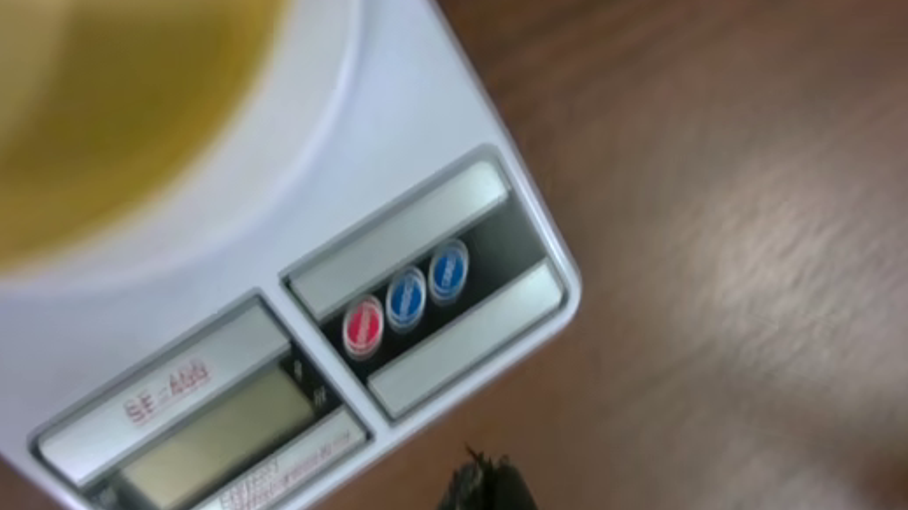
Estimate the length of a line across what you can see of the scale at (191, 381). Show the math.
Actual span ≈ 15.5 cm
Edge pixels: (48, 490), (489, 102)
Span in pixels = √((489 - 48)² + (490 - 102)²) = 587 px
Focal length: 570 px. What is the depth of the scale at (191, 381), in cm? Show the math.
Distance = focal length × actual span / span in pixels = 570 × 15.5 / 587 = 15.1 cm
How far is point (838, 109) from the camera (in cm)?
21.5
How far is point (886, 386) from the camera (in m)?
0.246
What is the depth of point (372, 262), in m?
0.157
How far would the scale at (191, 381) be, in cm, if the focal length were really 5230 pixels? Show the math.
Distance = focal length × actual span / span in pixels = 5230 × 15.5 / 587 = 138.1 cm
